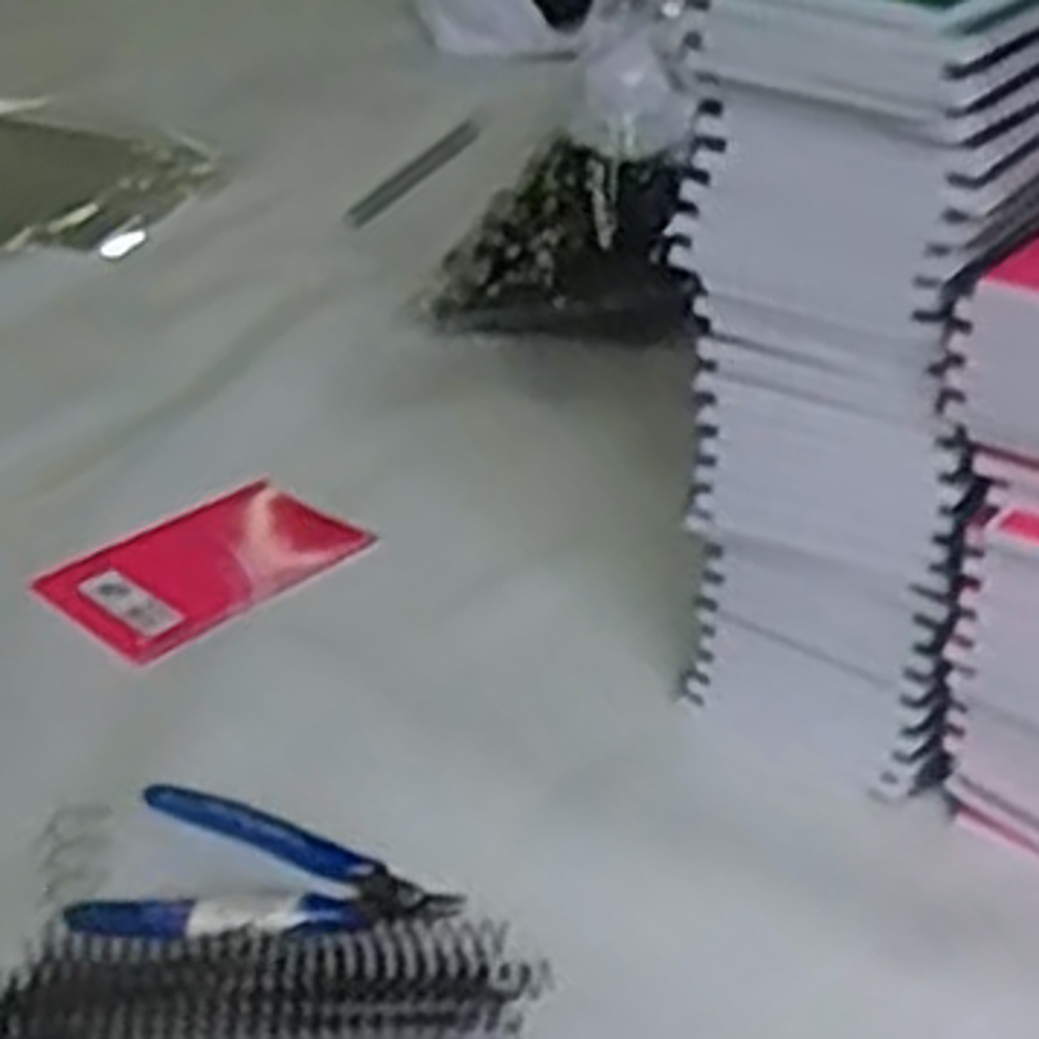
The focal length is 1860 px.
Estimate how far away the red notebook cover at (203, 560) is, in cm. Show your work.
Opposite edges: (32, 590), (374, 535)
Physical size across the line of sight: about 14.7 cm
Size in pixels = sqrt((374 - 32)^2 + (590 - 535)^2) = 346 px
Distance from the camera = focal length * physical size / size in pixels = 1860 * 14.7 / 346 = 79.0 cm
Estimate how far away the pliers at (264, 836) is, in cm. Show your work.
Opposite edges: (62, 909), (464, 906)
Physical size across the line of sight: about 13.3 cm
Size in pixels = sqrt((464 - 62)^2 + (909 - 906)^2) = 402 px
Distance from the camera = focal length * physical size / size in pixels = 1860 * 13.3 / 402 = 61.5 cm
